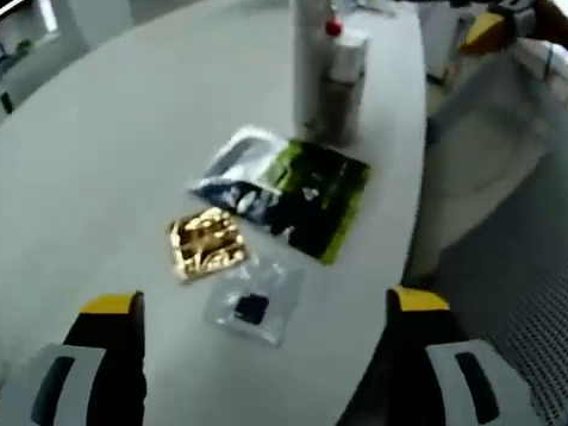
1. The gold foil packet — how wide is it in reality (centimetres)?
6.1 centimeters
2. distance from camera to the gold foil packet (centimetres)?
21.4 centimeters
